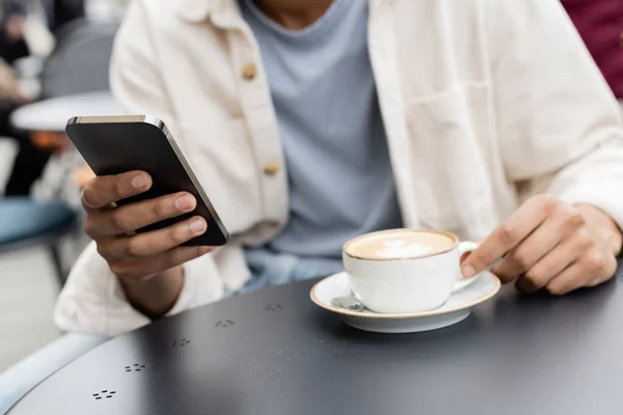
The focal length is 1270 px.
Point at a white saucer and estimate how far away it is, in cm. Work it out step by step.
Position in the image: (406, 322)
Opposite edges: (319, 305), (497, 291)
Apparent size = sqrt((497 - 319)^2 + (305 - 291)^2) = 179 px
Real size ≈ 14.3 cm
Distance from the camera = focal length * real size / apparent size = 1270 * 14.3 / 179 = 101.5 cm
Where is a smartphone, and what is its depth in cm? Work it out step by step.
Position in the image: (144, 157)
Opposite edges: (74, 117), (227, 233)
Apparent size = sqrt((227 - 74)^2 + (233 - 117)^2) = 192 px
Real size ≈ 15.2 cm
Distance from the camera = focal length * real size / apparent size = 1270 * 15.2 / 192 = 100.5 cm
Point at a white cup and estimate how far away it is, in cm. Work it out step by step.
Position in the image: (407, 277)
Opposite edges: (350, 283), (475, 277)
Apparent size = sqrt((475 - 350)^2 + (283 - 277)^2) = 125 px
Real size ≈ 9.7 cm
Distance from the camera = focal length * real size / apparent size = 1270 * 9.7 / 125 = 98.6 cm
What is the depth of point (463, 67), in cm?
136.3
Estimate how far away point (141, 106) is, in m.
1.439
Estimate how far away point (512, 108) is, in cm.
134.2
